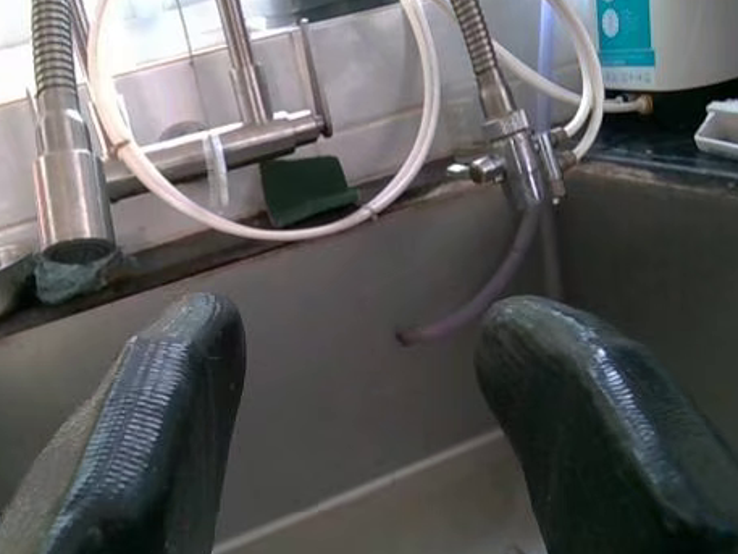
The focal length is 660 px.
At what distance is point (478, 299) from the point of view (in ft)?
1.68

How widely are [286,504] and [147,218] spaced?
9.52 inches

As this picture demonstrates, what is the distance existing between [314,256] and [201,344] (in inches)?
14.98

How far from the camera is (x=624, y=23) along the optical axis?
476 millimetres

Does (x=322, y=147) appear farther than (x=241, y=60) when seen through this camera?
Yes

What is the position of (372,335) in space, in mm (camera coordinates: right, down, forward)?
(2, 43, 489)

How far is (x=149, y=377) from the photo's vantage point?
2.64 inches

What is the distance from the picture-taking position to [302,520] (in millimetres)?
506

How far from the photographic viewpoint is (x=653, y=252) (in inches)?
16.82

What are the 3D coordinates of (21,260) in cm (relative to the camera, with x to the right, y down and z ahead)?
(-22.7, -1.1, 40.9)

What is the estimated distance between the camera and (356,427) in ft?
1.66

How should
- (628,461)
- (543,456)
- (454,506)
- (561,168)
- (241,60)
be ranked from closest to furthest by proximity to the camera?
1. (628,461)
2. (543,456)
3. (561,168)
4. (241,60)
5. (454,506)

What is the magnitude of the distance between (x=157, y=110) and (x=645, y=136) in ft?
1.13

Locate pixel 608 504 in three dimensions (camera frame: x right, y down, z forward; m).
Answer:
(0.025, 0.023, 0.068)

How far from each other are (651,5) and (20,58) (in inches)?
17.37

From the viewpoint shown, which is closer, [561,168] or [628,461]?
[628,461]

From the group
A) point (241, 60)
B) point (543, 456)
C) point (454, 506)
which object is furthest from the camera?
point (454, 506)

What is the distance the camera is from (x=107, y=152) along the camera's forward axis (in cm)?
40.9

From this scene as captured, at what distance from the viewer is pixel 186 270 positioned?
0.43 meters

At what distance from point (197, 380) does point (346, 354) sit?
0.42m

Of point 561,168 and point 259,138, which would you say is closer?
point 561,168

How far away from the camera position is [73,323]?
16.00 inches

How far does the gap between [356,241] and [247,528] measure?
9.30 inches
